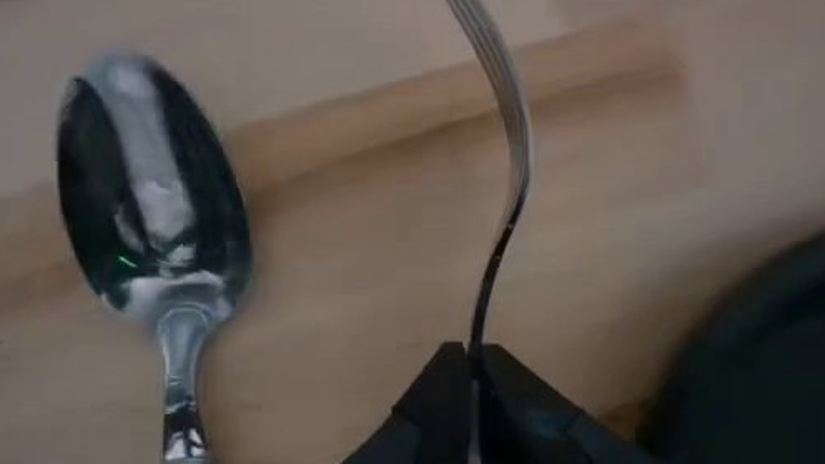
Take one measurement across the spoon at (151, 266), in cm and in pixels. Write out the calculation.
True span: about 3.7 cm
Edge pixels: (90, 289), (248, 231)
Span in the image = sqrt((248 - 90)^2 + (289 - 231)^2) = 168 px
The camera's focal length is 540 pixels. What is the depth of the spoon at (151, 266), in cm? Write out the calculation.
Distance from the camera = focal length * true span / span in the image = 540 * 3.7 / 168 = 11.9 cm
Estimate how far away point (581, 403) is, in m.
0.132
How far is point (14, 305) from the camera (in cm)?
12.3
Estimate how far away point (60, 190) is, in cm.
11.2
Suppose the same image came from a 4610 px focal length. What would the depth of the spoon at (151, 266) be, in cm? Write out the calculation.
Distance from the camera = focal length * true span / span in the image = 4610 * 3.7 / 168 = 101.5 cm
